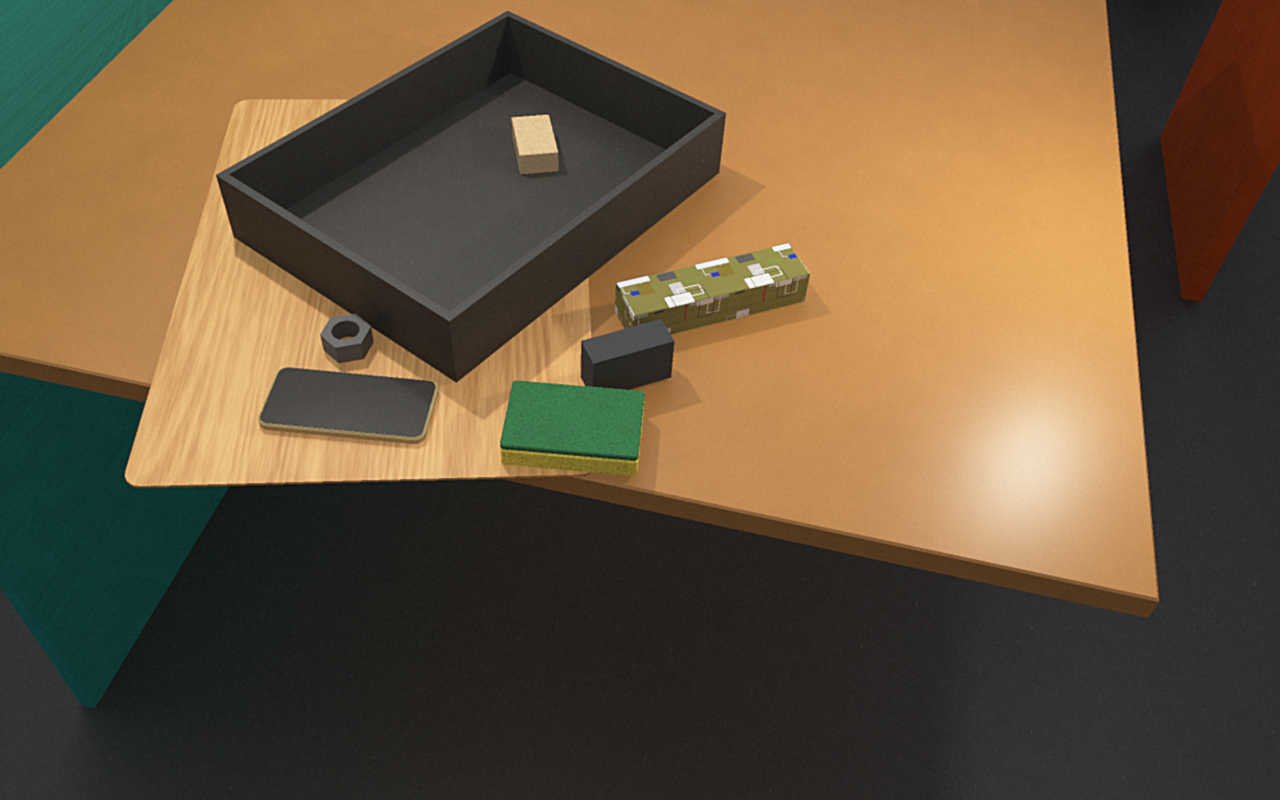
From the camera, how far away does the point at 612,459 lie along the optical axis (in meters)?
0.918

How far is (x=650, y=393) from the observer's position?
0.998 metres

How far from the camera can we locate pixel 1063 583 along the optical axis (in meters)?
0.889

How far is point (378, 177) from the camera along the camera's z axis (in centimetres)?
117.7

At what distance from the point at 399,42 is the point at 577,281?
482 mm

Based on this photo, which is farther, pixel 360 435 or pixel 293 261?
pixel 293 261

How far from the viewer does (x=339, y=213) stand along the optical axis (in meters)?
1.135

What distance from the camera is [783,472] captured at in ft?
3.102

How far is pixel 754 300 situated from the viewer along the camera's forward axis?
1.057m

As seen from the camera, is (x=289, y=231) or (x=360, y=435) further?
(x=289, y=231)

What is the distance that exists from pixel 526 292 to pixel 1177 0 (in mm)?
2685

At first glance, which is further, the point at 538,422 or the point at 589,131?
the point at 589,131

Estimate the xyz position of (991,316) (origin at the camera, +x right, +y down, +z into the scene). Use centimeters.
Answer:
(33.6, -8.0, 108.4)

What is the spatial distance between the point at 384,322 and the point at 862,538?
0.456 metres

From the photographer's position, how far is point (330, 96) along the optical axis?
128.0 cm

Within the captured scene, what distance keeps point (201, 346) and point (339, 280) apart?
0.134 meters

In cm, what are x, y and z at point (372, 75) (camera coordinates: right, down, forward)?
(-30.9, -37.5, 131.1)
